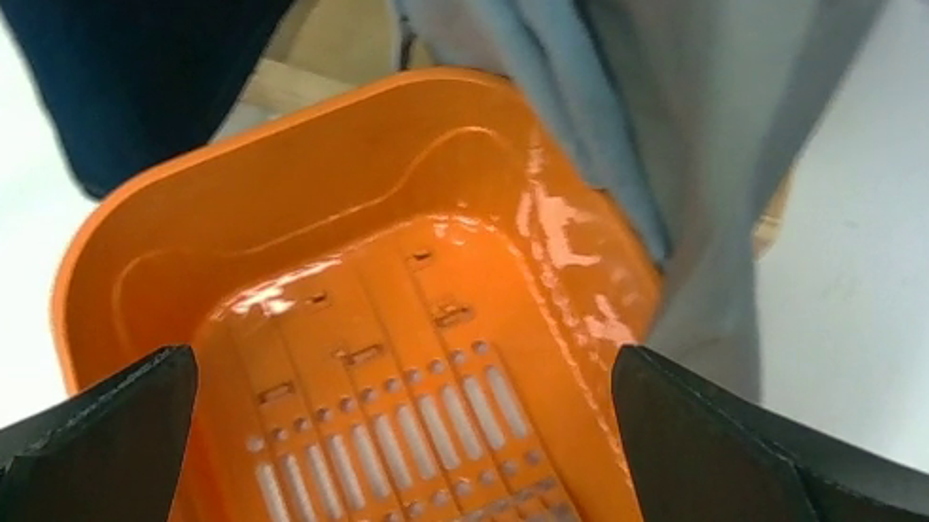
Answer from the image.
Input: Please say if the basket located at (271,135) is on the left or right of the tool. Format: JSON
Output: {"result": "left"}
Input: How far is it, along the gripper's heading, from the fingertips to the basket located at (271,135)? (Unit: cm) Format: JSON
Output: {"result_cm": 22.0}
